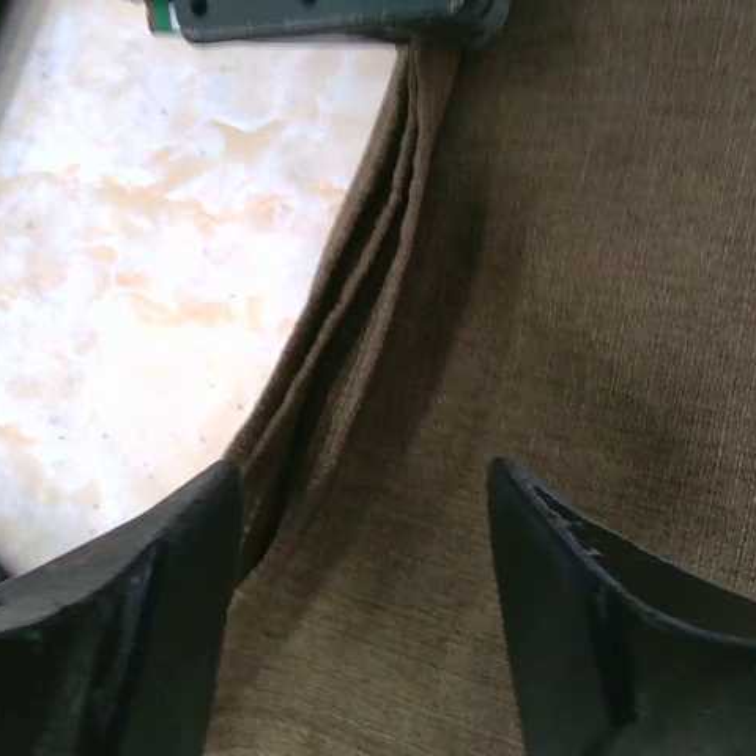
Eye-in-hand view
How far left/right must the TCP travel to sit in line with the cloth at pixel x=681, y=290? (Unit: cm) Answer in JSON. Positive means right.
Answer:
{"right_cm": 7.6}
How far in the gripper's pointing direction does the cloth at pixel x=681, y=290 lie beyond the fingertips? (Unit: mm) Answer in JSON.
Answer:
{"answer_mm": 42}
